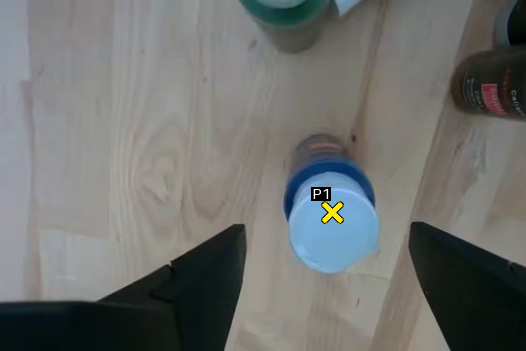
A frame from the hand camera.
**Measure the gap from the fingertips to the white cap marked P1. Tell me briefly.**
About 27 mm from the white cap marked P1.

